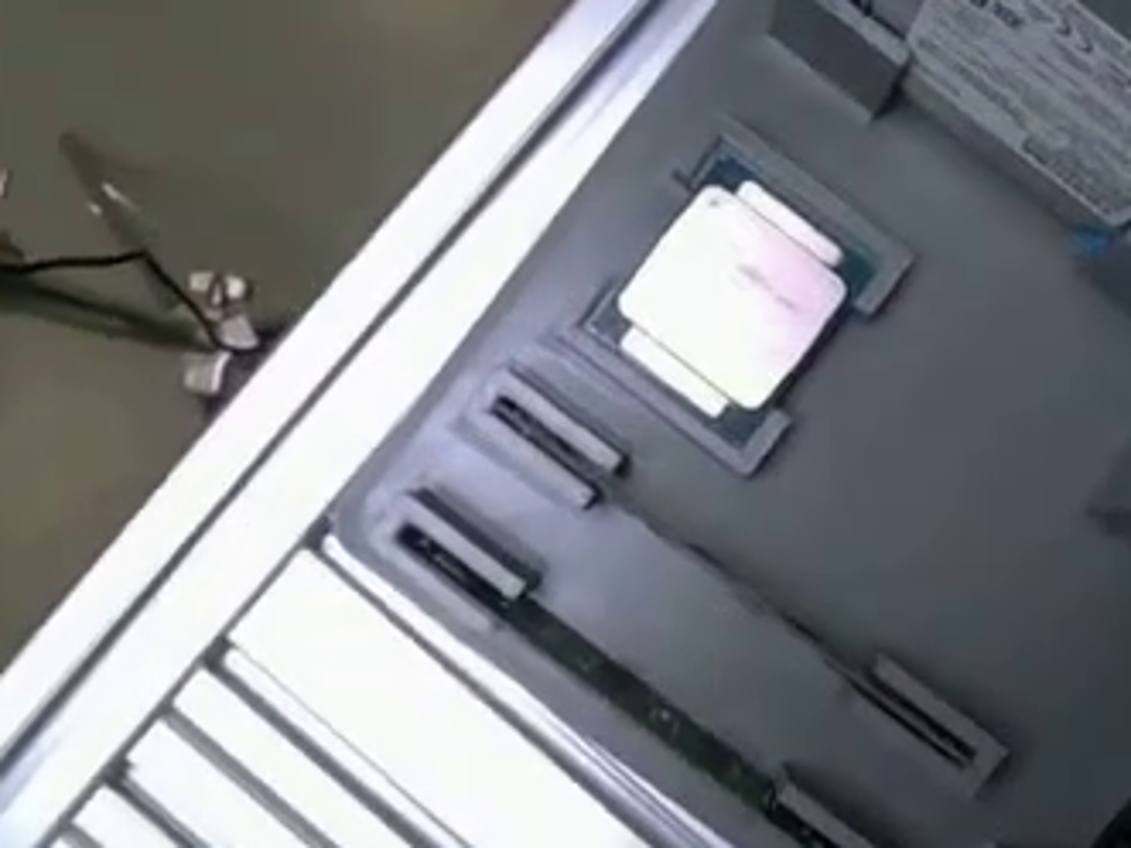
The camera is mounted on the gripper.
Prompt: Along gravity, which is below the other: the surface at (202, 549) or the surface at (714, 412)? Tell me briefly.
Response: The surface at (202, 549) is lower.

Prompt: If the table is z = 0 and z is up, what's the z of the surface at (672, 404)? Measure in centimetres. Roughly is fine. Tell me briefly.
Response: Its height is 2 cm.

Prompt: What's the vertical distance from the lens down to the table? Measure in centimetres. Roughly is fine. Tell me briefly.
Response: It's 33 cm up.

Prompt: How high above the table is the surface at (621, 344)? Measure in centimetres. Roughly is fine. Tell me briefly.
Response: It's 2 cm up.

